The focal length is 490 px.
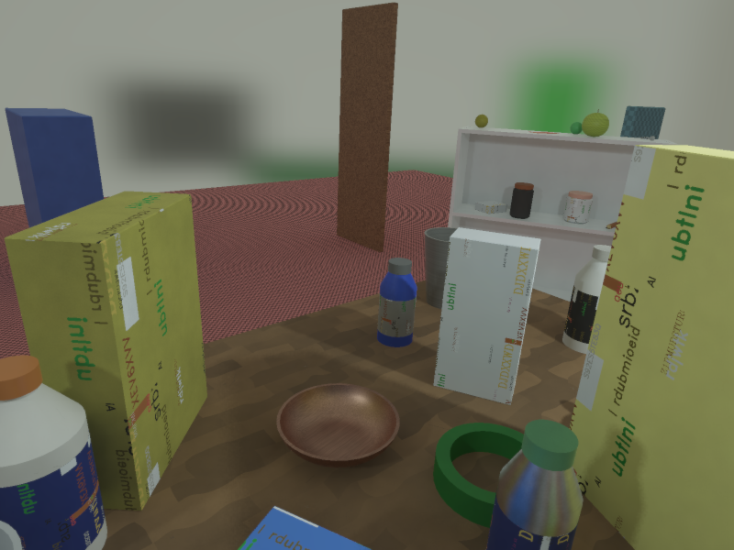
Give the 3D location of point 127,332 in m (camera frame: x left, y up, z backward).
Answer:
(0.168, -0.040, -0.343)

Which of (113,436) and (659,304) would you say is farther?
(113,436)

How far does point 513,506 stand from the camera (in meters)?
0.291

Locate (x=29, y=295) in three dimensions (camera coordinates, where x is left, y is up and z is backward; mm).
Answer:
(219, -13, -319)

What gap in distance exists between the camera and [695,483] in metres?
0.317

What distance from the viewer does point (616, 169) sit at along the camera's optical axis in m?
1.648

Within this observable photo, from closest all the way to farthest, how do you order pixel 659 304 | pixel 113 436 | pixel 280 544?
pixel 280 544, pixel 659 304, pixel 113 436

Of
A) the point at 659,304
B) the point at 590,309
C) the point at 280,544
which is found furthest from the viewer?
the point at 590,309

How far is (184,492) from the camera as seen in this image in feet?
1.315

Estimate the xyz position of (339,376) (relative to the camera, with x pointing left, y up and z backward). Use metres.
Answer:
(0.033, -0.118, -0.573)

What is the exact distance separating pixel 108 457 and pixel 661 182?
43.5 cm

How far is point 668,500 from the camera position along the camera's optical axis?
1.107 feet

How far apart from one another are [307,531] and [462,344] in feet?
0.956

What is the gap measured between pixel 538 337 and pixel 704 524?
15.07 inches

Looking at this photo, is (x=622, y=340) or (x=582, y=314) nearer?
(x=622, y=340)

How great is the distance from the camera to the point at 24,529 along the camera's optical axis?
30.0 centimetres

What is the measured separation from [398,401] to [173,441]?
22.8 centimetres

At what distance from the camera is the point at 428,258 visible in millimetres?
750

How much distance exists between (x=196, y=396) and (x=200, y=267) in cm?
235.9

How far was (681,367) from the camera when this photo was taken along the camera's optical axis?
321 millimetres

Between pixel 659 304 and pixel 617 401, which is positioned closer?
pixel 659 304

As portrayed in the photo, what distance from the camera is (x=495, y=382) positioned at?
20.95 inches

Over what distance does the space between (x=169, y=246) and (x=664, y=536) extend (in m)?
0.429
